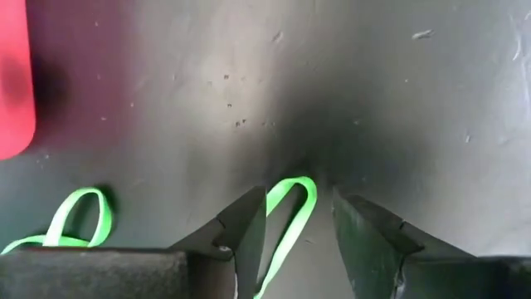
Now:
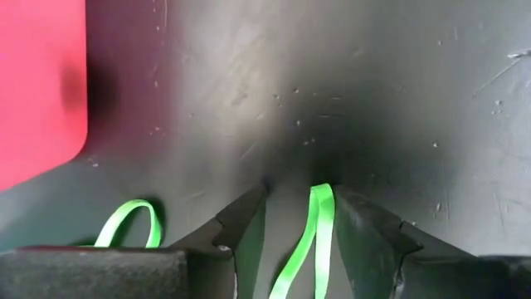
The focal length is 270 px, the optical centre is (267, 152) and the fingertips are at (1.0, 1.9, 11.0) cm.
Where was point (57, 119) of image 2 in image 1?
[2, 115]
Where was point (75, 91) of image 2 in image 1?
[19, 88]
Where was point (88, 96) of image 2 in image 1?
[36, 93]
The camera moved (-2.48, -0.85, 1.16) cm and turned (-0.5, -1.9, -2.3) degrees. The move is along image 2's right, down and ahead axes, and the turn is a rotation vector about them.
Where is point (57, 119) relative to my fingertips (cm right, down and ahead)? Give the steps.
Same point in image 1: (2, 115)
Lens distortion: small
Corrected for the turn = (2, 115) rotated by (0.5, 1.9, 2.3) degrees = (20, 104)
Disparity in x = 20 − 57 = -37 px
Pixels from centre = 20 − 267 = -247 px
Depth = (focal length × move right − pixels from centre × move ahead) / disparity = (270 × (-2.48) − (-247) × 1.16) / (-37) = (-669.6 − (-286.52)) / (-37) = -383.08 / (-37) = 10.4 cm
Right of the camera = (x − centre x) × depth / focal length = (57 − 267) × 10.4 / 270 = -8.1 cm
Down from the camera = (y − centre y) × depth / focal length = (119 − 152) × 10.4 / 270 = -1.3 cm
From the fingertips = (right, down, depth) − fingertips = (-8.1, -1.3, 10.4) − (1.0, 1.9, 11.0) = (-9.1, -3.2, -0.6) cm
Between the fingers? no
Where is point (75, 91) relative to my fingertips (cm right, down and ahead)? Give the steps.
Same point in image 1: (19, 88)
Lens distortion: small
Corrected for the turn = (19, 88) rotated by (0.5, 1.9, 2.3) degrees = (37, 78)
Disparity in x = 37 − 75 = -38 px
Pixels from centre = 37 − 267 = -230 px
Depth = (focal length × move right − pixels from centre × move ahead) / disparity = (270 × (-2.48) − (-230) × 1.16) / (-38) = (-669.6 − (-266.8)) / (-38) = -402.8 / (-38) = 10.6 cm
Right of the camera ≈ -7.7 cm
Down from the camera ≈ -2.4 cm
From the fingertips = (right, down, depth) − fingertips = (-7.7, -2.4, 10.6) − (1.0, 1.9, 11.0) = (-8.7, -4.3, -0.4) cm
Between the fingers? no
